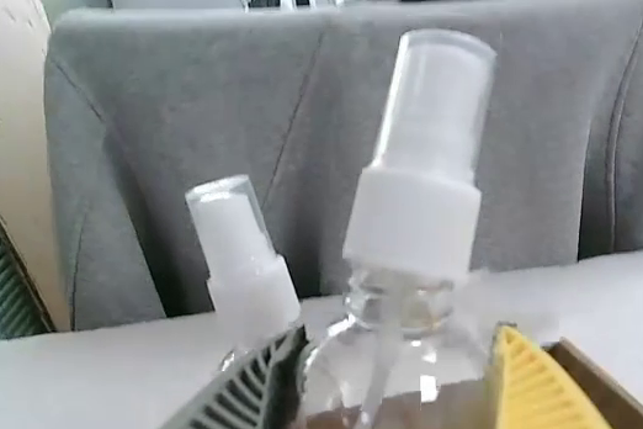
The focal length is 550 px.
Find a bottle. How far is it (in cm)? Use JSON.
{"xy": [251, 287], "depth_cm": 15.7}
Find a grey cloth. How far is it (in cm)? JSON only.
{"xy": [621, 139], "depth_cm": 40.0}
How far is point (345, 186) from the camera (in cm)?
35.0
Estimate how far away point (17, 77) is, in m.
1.02
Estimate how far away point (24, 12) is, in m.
1.03
